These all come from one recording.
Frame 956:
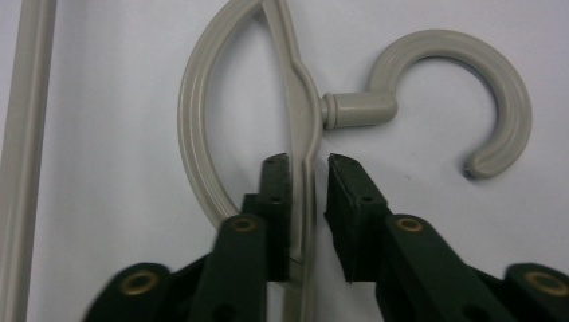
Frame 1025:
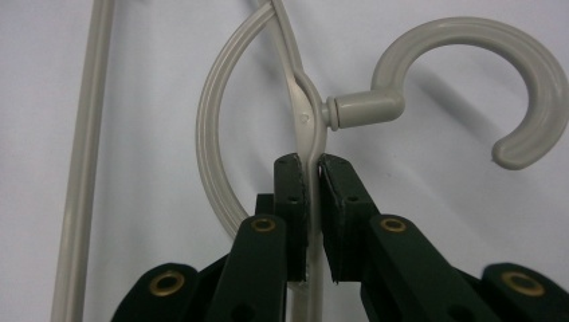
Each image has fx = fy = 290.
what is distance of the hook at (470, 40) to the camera 9 cm.
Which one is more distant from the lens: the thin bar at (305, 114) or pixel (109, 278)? Pixel (109, 278).
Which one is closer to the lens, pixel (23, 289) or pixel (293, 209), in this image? Pixel (293, 209).
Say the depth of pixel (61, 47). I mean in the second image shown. 16 cm.
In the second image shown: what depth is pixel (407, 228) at 7 cm.
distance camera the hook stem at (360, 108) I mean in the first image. 9 cm.
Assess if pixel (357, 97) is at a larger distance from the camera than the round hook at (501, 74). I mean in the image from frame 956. No.
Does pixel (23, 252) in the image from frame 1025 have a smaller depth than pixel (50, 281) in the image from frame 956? No.
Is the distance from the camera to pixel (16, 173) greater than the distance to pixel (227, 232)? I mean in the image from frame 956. Yes.
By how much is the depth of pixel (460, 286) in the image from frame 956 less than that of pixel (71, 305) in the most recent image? 5 cm.
